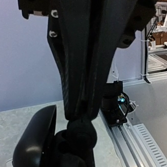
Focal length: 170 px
### The spot at (124, 16) and the spot at (4, 32): which is further from the camera?
the spot at (4, 32)

### Please tell me the depth of the black earbud located at (82, 130) as seen from the camera. No need to be exact. Don't use digits.
three inches

### Estimate how far from the lens the spot at (96, 57) is. No need to be exact. Don't use digits.
three inches

### distance camera the spot at (70, 43)
No need to be exact. Don't use digits.
three inches

### is the spot at (98, 27) closer than 2 inches to the camera
Reply YES or NO.
NO

### Find the depth of the spot at (96, 76). No need to be exact. Don't use digits.
three inches

### is the spot at (110, 44) further away than 5 inches from cam
Reply YES or NO.
NO

